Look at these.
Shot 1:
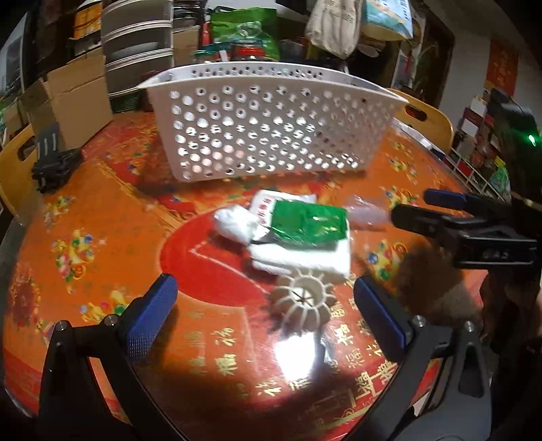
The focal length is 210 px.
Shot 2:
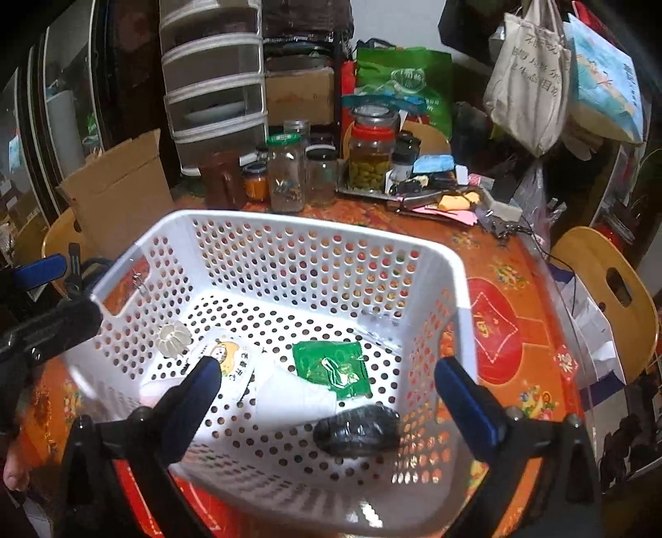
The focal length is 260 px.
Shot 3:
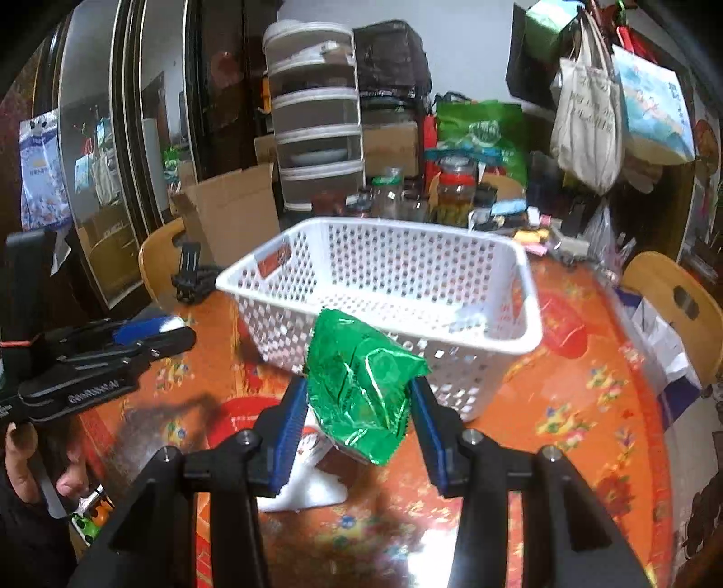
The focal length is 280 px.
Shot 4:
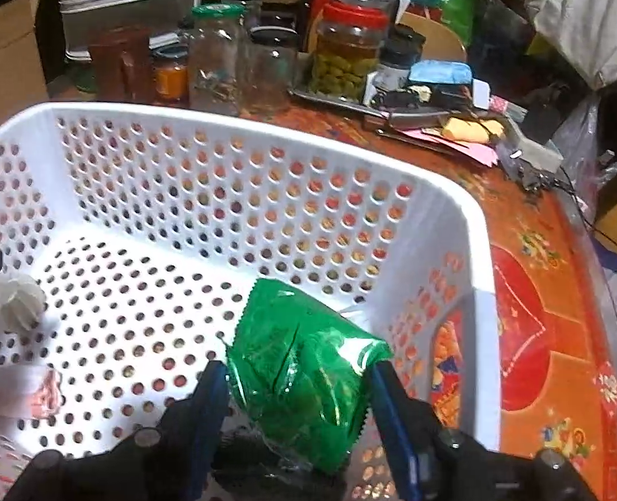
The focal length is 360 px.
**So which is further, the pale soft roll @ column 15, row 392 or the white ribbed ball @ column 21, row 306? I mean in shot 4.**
It's the white ribbed ball.

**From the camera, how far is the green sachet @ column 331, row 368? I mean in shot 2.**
23.4 cm, roughly.

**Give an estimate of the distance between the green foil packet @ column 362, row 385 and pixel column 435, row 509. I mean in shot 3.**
The distance is about 16.2 cm.

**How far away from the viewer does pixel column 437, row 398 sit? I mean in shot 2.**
Somewhere near 14.3 cm.

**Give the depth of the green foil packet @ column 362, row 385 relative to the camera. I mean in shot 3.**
Estimated at 12.0 cm.

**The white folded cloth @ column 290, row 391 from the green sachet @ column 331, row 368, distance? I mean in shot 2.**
I get 4.6 cm.

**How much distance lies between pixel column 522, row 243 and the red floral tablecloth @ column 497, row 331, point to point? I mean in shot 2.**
Approximately 28.1 cm.

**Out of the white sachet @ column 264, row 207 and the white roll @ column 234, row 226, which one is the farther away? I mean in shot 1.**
The white sachet sits farther back.

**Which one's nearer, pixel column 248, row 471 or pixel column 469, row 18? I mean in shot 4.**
Pixel column 248, row 471.

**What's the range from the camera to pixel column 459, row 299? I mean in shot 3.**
Pixel column 459, row 299 sits about 37.1 cm away.

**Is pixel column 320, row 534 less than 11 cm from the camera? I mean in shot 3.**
no

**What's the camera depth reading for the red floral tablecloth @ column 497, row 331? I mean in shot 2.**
Roughly 27.9 cm from the viewpoint.

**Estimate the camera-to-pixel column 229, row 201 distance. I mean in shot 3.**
It's about 52.0 cm away.

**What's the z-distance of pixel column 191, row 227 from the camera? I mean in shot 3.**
Approximately 51.2 cm.

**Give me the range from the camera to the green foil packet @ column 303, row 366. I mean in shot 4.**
12.0 cm or so.

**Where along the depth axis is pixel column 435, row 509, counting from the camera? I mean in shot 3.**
The depth is 18.4 cm.

